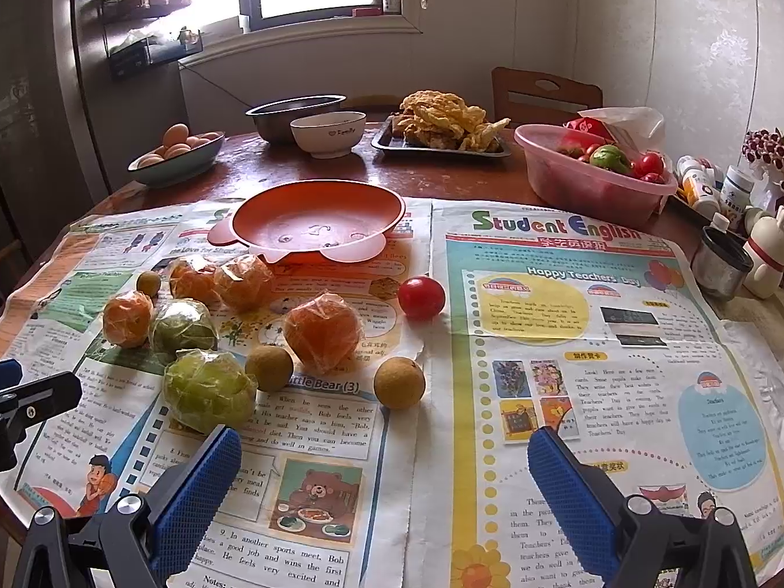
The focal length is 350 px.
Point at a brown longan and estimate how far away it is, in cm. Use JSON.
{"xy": [399, 382], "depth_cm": 16.6}
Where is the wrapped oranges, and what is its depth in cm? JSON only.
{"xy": [321, 331], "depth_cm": 17.8}
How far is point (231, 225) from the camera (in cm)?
27.5
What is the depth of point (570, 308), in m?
0.230
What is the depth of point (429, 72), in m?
1.026
